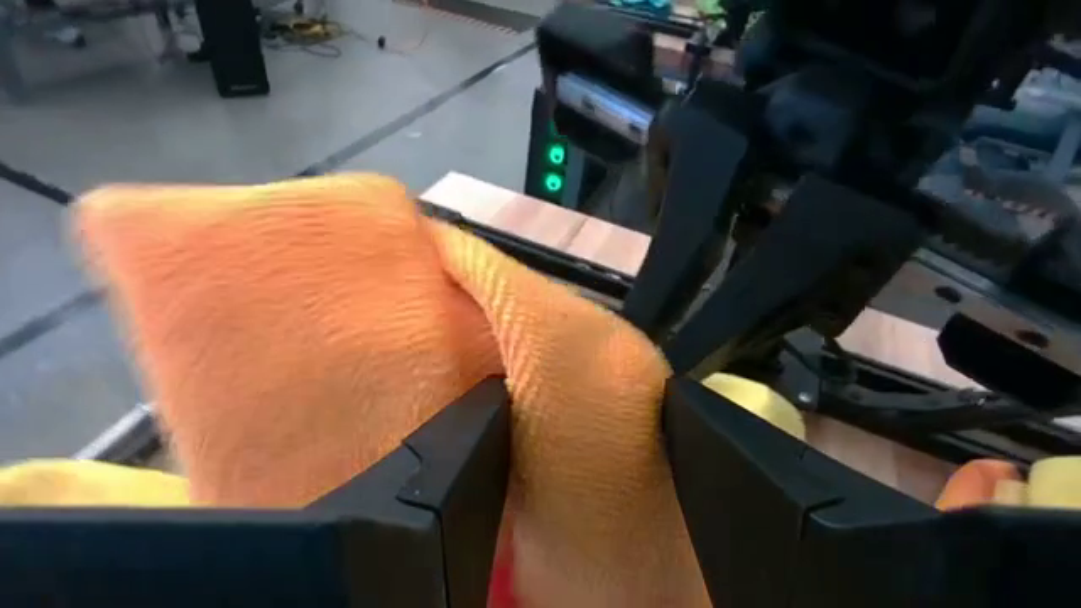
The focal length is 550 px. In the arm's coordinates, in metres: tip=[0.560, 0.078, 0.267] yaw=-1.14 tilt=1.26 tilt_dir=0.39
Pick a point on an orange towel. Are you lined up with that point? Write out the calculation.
Orange towel: at (566, 424)
Spot straight below the gripper: (594, 404)
Offset right in the picture ~ -0.006 m
Offset up in the picture ~ -0.010 m
Picture right, in the arm's axes = (cos(yaw), sin(yaw)) = (cos(-1.14), sin(-1.14)) = (0.418, -0.909)
Picture up, in the arm's axes = (-sin(yaw), cos(yaw)) = (0.909, 0.418)
Move = offset right * picture right + offset up * picture up = -0.006 * (0.418, -0.909) + (-0.010) * (0.909, 0.418) = (-0.012, 0.001) m
Goal = tip + move = (0.560, 0.078) + (-0.012, 0.001) = (0.548, 0.079) m
Length of the move = sqrt((-0.012)**2 + 0.001**2) = 0.012 m
Lined up (within 0.02 m)? 0.012 < 0.02, so yes
